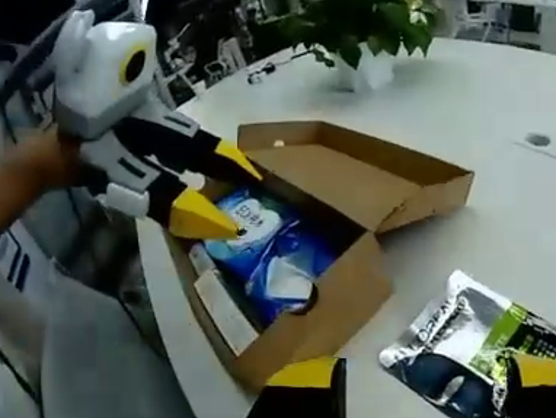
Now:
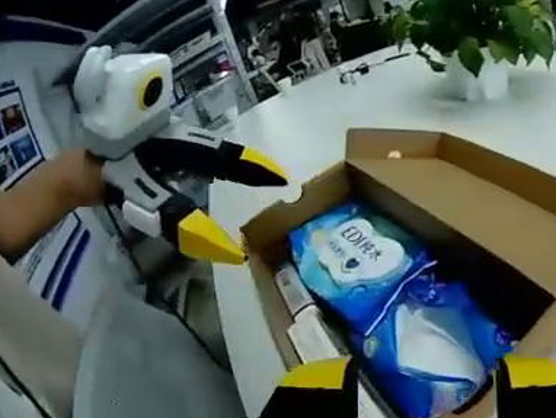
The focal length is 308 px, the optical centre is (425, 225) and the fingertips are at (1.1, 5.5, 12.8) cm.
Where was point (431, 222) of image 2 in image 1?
[296, 191]
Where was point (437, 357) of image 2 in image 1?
[295, 288]
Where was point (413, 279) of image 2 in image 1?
[282, 236]
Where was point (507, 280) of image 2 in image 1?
[344, 226]
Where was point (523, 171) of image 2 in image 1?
[369, 142]
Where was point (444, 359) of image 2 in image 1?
[300, 289]
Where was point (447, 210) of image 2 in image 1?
[306, 181]
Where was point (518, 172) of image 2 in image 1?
[366, 144]
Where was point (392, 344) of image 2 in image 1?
[263, 283]
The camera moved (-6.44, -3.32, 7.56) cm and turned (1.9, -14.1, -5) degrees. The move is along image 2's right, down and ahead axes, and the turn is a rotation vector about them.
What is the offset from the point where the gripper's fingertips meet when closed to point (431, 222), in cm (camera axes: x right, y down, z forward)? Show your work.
Same point in image 1: (296, 191)
Lens distortion: too large to triangulate
Depth: about 25.3 cm
Right of the camera = (x - centre x) * depth / focal length = (431 - 425) * 25.3 / 308 = 0.5 cm
Down from the camera = (y - centre y) * depth / focal length = (222 - 225) * 25.3 / 308 = -0.2 cm
From the fingertips = (right, down, depth) - fingertips = (0.5, -0.2, 25.3) - (1.1, 5.5, 12.8) = (-0.6, -5.7, 12.5) cm
Would closing now pinch that exact spot? no
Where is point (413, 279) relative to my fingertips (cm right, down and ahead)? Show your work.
Same point in image 1: (282, 236)
Lens distortion: too large to triangulate
Depth: about 25.4 cm
Right of the camera = (x - centre x) * depth / focal length = (413 - 425) * 25.4 / 308 = -1.0 cm
Down from the camera = (y - centre y) * depth / focal length = (279 - 225) * 25.4 / 308 = 4.5 cm
From the fingertips = (right, down, depth) - fingertips = (-1.0, 4.5, 25.4) - (1.1, 5.5, 12.8) = (-2.1, -1.0, 12.6) cm
Would closing now pinch that exact spot? no
